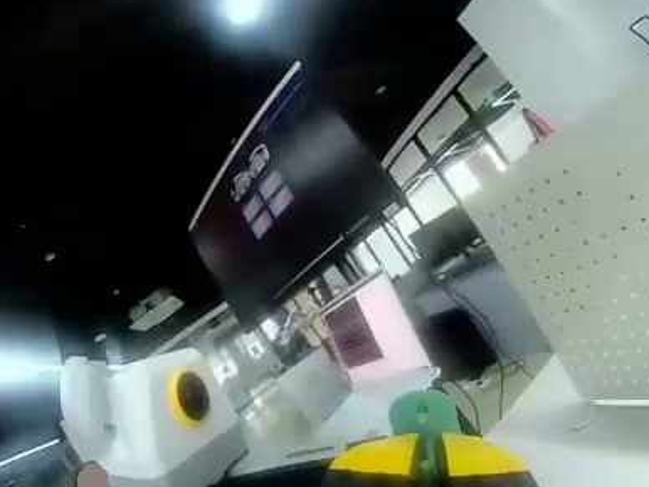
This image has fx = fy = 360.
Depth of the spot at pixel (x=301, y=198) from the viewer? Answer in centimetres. 69 cm
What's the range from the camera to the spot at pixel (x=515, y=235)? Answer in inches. 15 in
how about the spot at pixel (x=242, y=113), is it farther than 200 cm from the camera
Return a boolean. True
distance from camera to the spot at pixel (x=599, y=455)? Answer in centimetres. 28 cm
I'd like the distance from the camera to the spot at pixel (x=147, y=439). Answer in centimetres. 12 cm
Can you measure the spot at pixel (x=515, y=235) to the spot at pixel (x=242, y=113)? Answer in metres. 2.83 m
